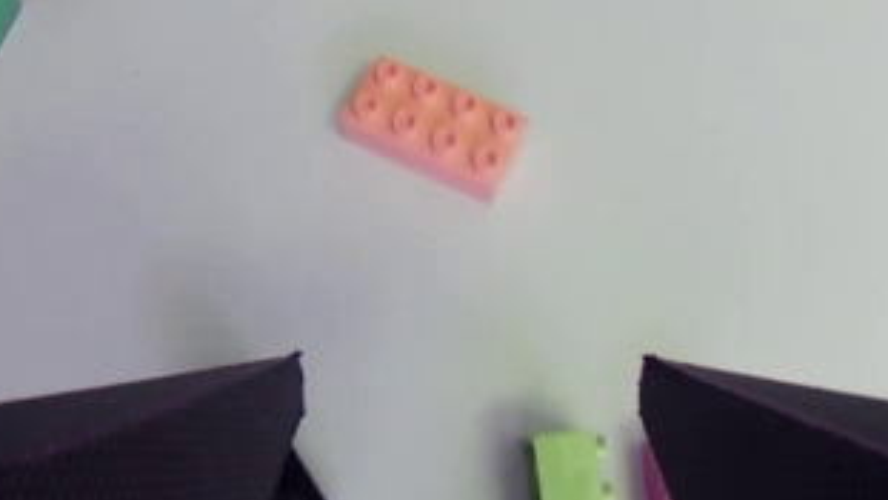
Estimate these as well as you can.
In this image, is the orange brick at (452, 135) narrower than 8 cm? yes
